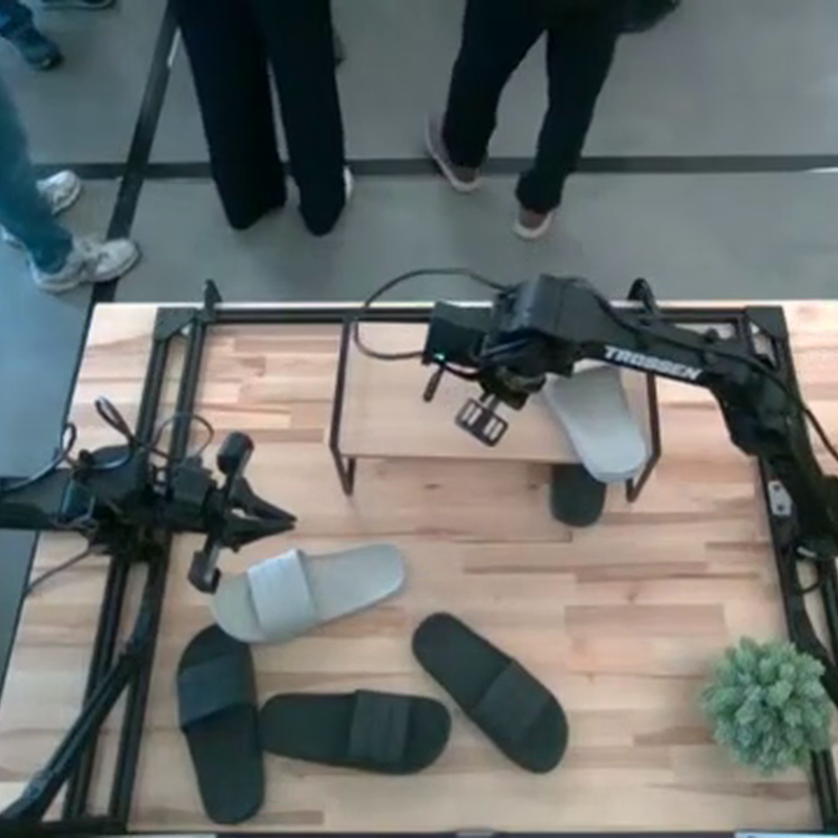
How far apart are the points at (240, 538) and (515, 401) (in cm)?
36.3
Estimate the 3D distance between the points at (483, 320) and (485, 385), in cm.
15.6
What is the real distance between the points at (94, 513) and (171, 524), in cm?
8.2
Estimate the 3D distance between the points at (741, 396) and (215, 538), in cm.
58.5
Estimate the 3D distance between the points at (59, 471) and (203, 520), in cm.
18.8
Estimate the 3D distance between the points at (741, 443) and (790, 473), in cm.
12.5
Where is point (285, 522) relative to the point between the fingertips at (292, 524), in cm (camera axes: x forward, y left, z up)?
0.4, 0.9, 0.2
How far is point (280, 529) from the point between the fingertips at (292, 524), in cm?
1.4
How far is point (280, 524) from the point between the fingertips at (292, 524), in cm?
1.5
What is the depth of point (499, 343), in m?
0.714
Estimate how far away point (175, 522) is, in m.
0.856
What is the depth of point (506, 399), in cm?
86.3
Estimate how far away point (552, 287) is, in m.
0.686
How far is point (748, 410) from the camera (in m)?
0.704
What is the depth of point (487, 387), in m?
0.858
